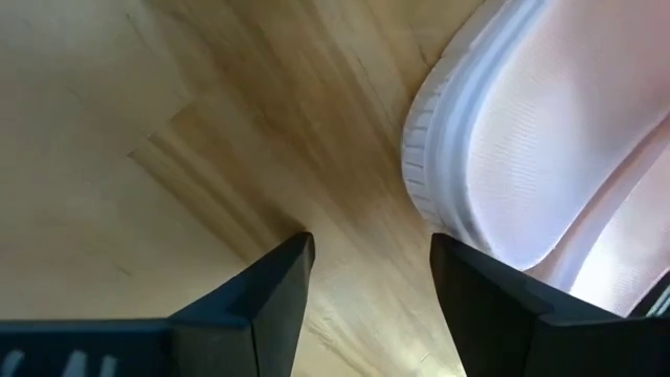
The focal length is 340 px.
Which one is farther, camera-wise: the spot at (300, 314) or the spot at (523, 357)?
spot at (300, 314)
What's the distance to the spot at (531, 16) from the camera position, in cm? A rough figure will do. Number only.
10
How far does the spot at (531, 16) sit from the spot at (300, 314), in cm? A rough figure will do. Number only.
11
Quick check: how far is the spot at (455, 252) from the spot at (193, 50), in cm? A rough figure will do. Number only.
8
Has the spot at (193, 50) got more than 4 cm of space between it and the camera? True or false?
True
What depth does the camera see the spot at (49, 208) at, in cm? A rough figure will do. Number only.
7
